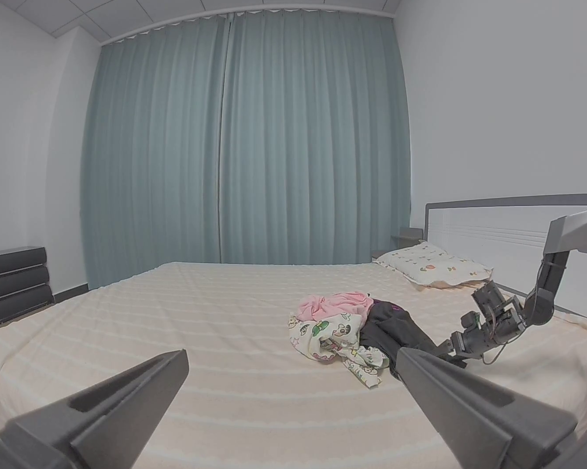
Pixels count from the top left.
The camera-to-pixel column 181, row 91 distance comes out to 1.84 m.
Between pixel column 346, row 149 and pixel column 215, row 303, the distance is 1.66 m.
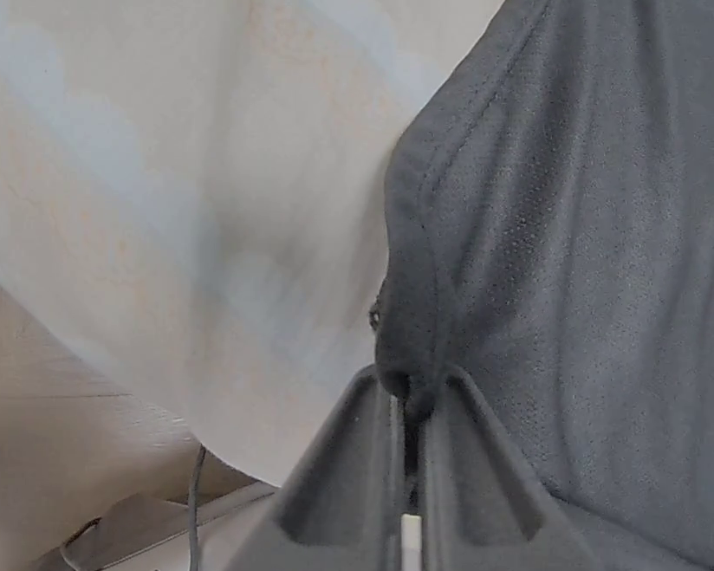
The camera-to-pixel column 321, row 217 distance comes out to 0.11 m.
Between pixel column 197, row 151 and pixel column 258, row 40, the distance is 0.03 m.
